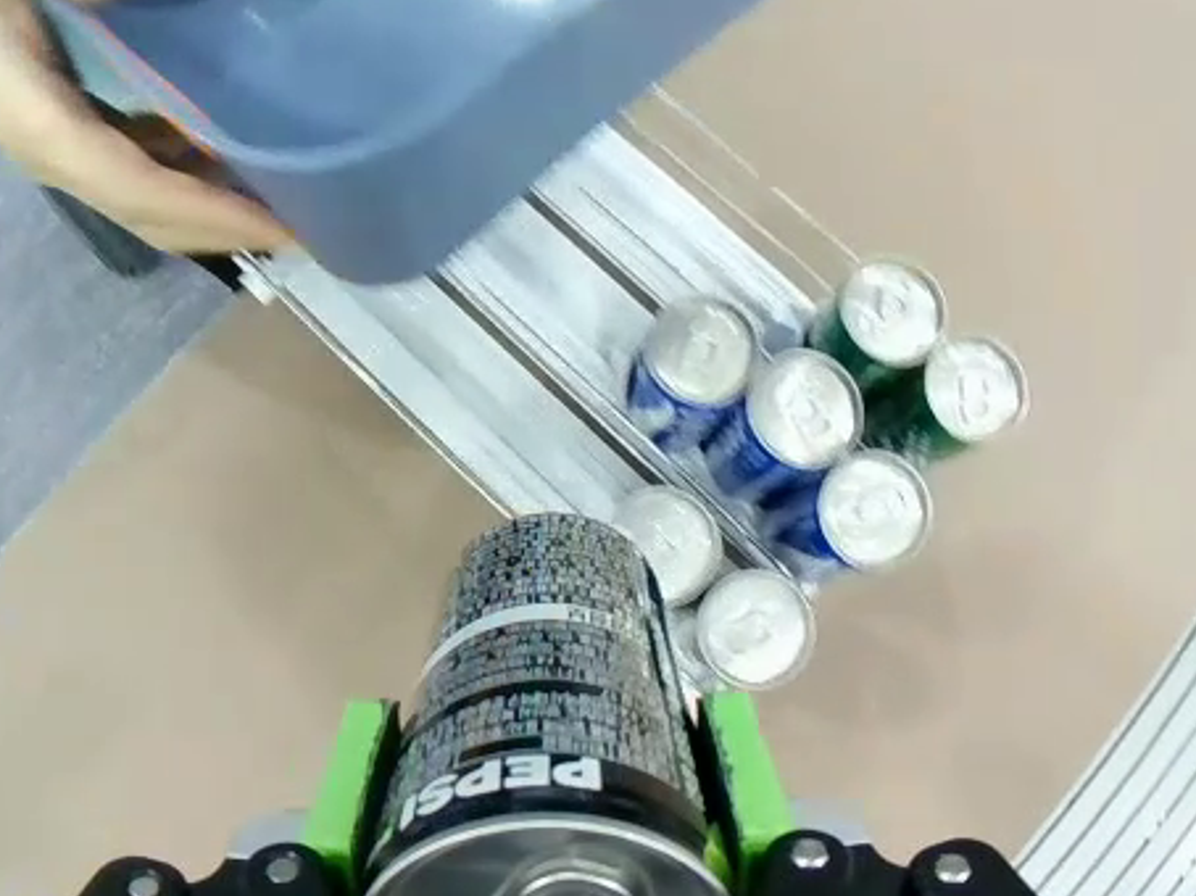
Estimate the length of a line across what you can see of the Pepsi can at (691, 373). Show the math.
Real size ≈ 4.9 cm
Endpoints: (640, 348), (739, 398)
Size in the image = √((739 - 640)² + (398 - 348)²) = 111 px
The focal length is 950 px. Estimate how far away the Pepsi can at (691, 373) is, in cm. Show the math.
Distance = focal length · real size / size in the image = 950 · 4.9 / 111 = 41.9 cm
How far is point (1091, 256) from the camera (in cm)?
56.5
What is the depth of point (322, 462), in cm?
55.0
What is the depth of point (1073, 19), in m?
0.60
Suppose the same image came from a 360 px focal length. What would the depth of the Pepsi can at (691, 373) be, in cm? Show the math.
Distance = focal length · real size / size in the image = 360 · 4.9 / 111 = 15.9 cm
